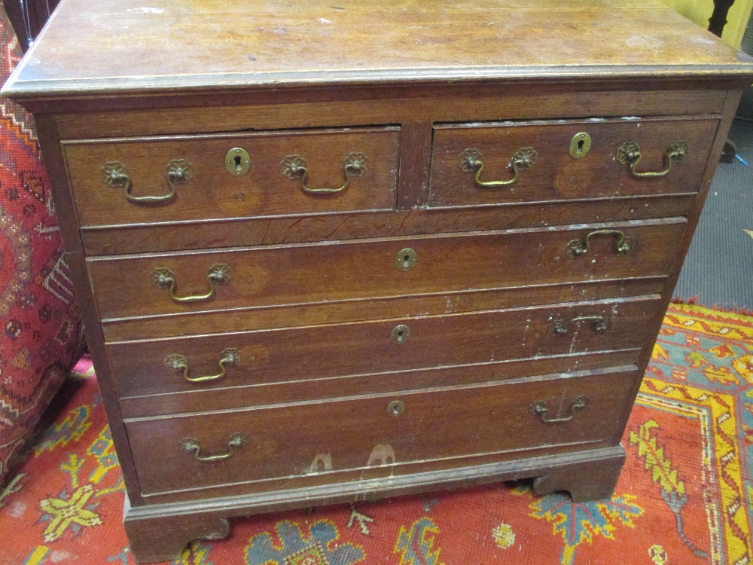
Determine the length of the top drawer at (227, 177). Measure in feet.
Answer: 1.3
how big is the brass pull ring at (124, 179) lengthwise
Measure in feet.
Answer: 0.3
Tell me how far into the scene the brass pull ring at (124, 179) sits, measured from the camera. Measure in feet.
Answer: 3.9
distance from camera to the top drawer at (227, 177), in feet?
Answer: 4.0
